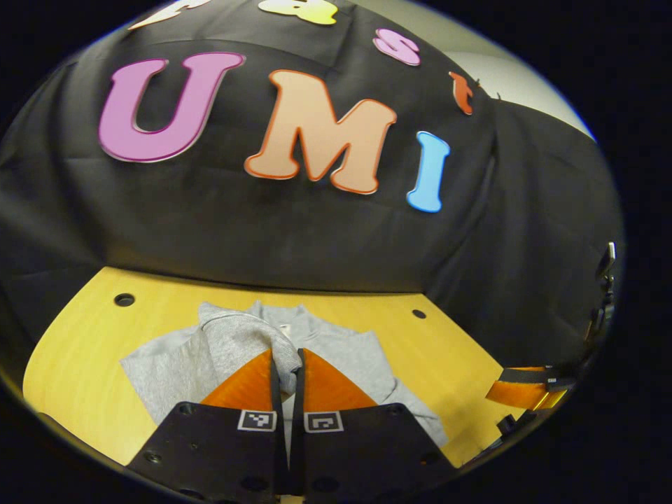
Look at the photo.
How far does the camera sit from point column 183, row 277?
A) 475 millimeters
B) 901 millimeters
A) 475 millimeters
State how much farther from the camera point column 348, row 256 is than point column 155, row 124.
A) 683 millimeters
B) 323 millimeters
B) 323 millimeters
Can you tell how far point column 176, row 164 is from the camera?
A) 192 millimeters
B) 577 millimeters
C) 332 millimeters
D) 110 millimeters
C) 332 millimeters
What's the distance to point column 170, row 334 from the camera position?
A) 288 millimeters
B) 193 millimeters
A) 288 millimeters
